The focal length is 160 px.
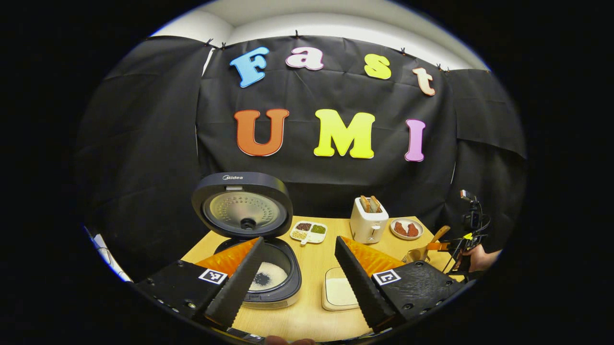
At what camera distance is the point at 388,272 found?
64 mm

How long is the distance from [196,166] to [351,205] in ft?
3.29

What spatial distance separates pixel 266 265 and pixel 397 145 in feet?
3.01

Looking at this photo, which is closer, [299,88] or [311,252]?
[311,252]

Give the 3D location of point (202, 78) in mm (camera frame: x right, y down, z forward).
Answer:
(-679, -712, 631)

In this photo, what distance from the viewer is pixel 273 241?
15.94 inches

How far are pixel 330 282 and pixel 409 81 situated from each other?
1.25 meters

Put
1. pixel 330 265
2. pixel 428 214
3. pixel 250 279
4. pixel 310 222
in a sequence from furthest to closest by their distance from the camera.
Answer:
pixel 428 214 > pixel 310 222 > pixel 330 265 > pixel 250 279

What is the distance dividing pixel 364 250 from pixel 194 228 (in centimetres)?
106.3

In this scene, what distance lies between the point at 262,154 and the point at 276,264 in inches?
25.60

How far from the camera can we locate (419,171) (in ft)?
2.50

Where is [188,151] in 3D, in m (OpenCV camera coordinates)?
(-0.695, -0.153, 0.696)

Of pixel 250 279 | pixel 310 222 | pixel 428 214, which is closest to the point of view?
pixel 250 279

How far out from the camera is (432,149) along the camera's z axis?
71.2 cm

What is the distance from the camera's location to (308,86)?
73.5 cm

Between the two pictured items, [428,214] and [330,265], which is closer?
[330,265]

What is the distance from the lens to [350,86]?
0.72m

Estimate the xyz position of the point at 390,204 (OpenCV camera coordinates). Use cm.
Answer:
(52.1, 21.4, 83.3)

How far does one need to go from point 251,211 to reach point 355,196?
689 mm

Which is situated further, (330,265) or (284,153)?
(284,153)

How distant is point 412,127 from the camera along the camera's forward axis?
720mm

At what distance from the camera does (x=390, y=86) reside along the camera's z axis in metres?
0.69

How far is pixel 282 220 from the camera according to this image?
37.0cm
